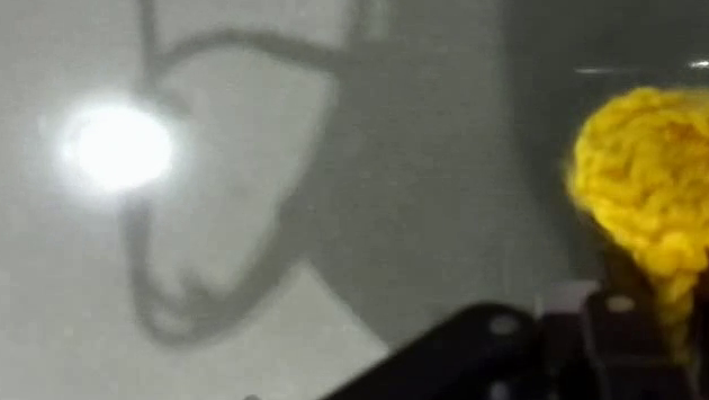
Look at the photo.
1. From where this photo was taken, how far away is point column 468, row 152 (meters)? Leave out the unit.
0.275
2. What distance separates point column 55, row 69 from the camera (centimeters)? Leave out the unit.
32.4
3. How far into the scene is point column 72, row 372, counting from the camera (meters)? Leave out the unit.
0.338
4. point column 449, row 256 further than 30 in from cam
no
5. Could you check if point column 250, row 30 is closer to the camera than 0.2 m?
no
